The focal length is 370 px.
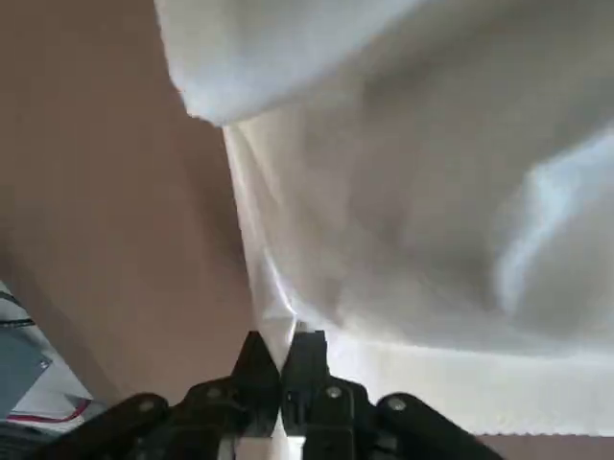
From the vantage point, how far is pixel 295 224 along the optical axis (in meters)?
0.156

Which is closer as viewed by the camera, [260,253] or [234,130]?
[234,130]

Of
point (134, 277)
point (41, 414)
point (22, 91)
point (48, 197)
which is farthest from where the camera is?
point (41, 414)

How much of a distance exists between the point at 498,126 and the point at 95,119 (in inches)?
5.72

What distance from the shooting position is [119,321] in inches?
9.13

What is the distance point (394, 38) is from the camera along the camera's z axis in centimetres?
11.4

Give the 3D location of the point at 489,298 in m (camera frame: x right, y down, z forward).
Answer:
(0.078, 0.028, 0.159)

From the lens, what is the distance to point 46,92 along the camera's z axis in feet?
0.445

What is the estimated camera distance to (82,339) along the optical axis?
260 millimetres

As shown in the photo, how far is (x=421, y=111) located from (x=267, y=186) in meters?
0.063

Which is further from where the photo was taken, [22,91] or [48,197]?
[48,197]

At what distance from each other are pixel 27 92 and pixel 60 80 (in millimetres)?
18

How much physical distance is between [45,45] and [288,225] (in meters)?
0.105

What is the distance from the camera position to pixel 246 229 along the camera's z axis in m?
0.154

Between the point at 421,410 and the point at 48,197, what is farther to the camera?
the point at 48,197

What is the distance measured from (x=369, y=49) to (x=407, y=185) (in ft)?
0.164

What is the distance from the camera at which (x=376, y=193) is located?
0.475 ft

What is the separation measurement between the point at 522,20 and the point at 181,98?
0.356 ft

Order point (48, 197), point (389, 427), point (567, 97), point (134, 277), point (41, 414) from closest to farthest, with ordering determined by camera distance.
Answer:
point (389, 427) < point (567, 97) < point (48, 197) < point (134, 277) < point (41, 414)

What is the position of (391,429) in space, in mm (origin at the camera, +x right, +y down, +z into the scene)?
(20, 49, 92)

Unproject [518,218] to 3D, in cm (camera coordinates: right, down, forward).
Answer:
(7.8, -0.6, 13.9)

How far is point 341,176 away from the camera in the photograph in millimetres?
143

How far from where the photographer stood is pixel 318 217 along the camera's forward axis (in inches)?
6.07
